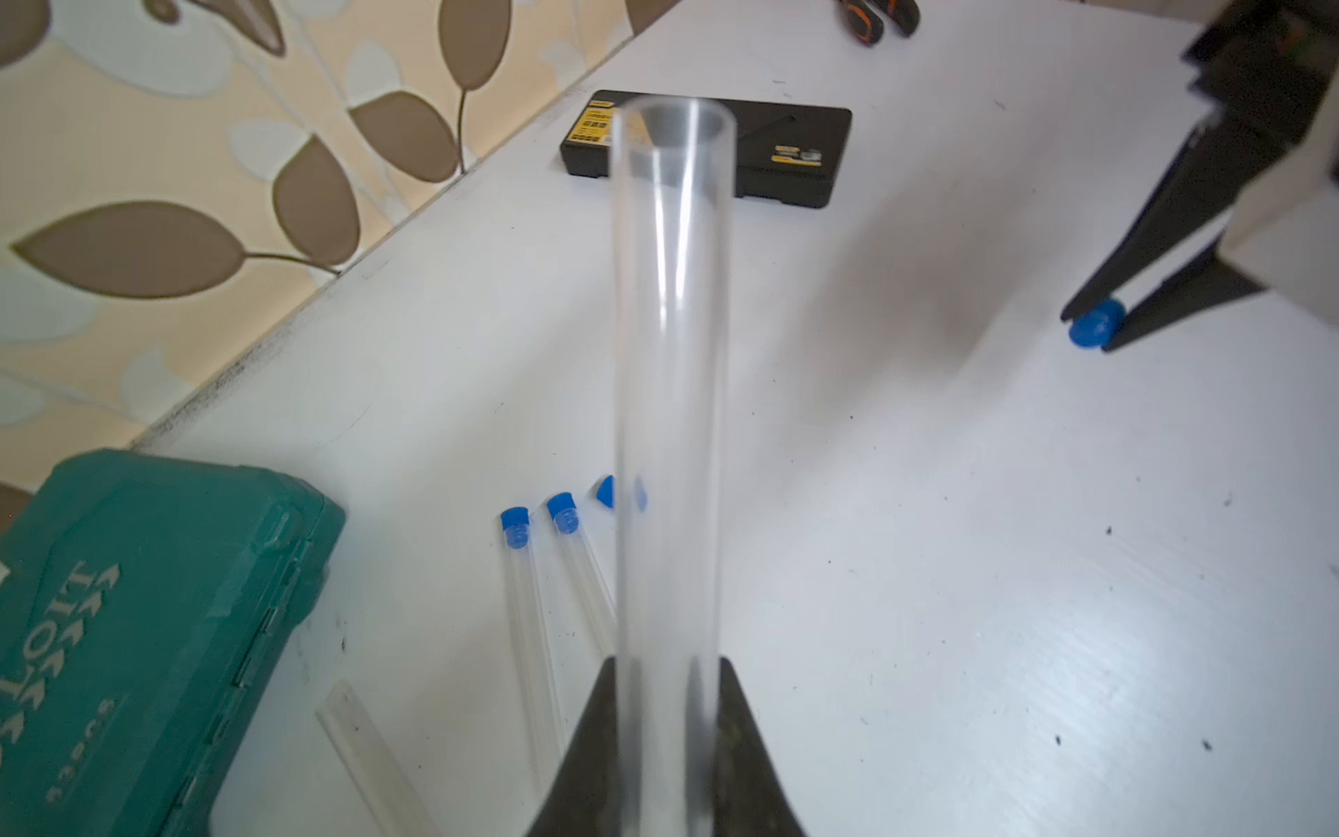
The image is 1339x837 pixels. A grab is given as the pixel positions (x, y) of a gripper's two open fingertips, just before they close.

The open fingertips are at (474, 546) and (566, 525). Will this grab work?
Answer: No

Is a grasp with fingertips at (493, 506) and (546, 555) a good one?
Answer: Yes

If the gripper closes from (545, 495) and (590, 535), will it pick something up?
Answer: Yes

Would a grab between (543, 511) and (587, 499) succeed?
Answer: Yes

